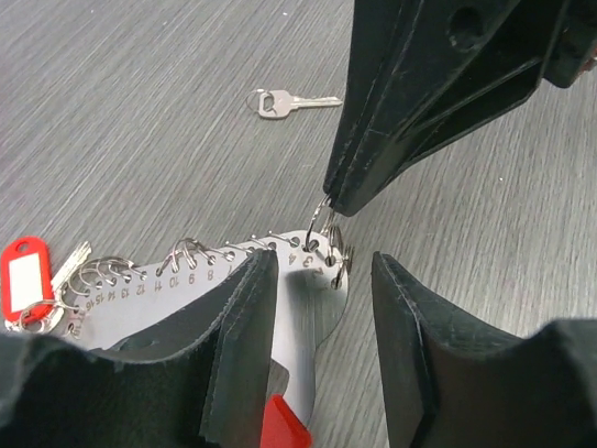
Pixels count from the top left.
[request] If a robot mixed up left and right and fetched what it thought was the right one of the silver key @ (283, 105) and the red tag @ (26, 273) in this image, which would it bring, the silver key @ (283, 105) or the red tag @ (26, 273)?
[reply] the red tag
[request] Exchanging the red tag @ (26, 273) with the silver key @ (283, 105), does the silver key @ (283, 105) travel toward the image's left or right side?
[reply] left
